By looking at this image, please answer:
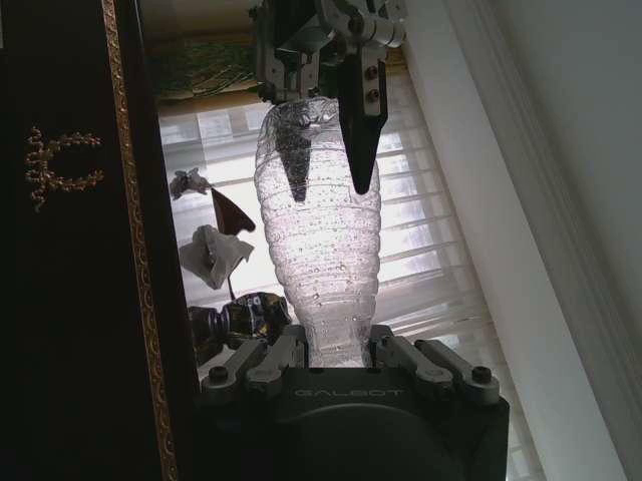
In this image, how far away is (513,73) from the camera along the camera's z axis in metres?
1.574

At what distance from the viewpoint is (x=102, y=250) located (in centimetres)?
35.0

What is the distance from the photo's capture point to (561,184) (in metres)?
1.490

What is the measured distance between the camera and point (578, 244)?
4.768 ft

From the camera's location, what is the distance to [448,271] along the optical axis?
2.136 metres

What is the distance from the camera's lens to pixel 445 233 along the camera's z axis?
217.8 centimetres

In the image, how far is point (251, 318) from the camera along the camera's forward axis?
1.833 feet

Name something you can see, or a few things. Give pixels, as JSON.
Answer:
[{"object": "bottle", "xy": [321, 252]}]
